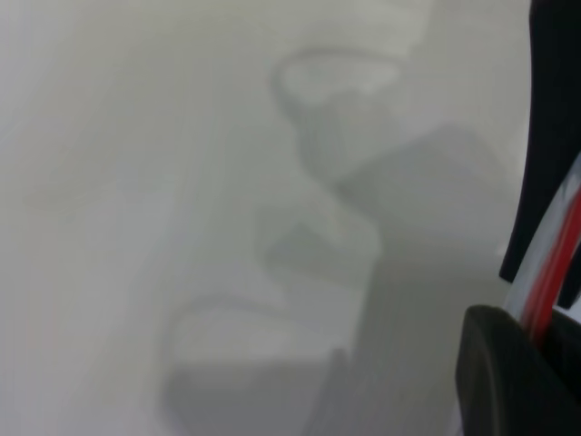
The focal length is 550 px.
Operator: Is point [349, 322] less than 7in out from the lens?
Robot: No
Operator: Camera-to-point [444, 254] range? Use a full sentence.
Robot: From the look of it, point [444, 254] is 10.4in from the camera.
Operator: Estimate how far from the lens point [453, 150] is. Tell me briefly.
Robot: Along the camera's viewing axis, point [453, 150] is 11.1in out.
